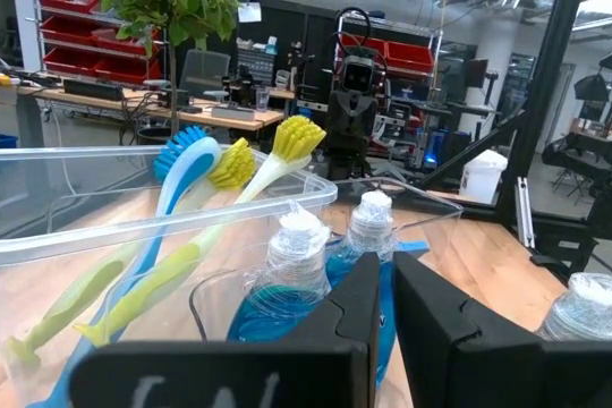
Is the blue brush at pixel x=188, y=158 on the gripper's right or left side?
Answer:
left
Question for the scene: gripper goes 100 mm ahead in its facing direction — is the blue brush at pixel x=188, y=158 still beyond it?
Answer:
yes
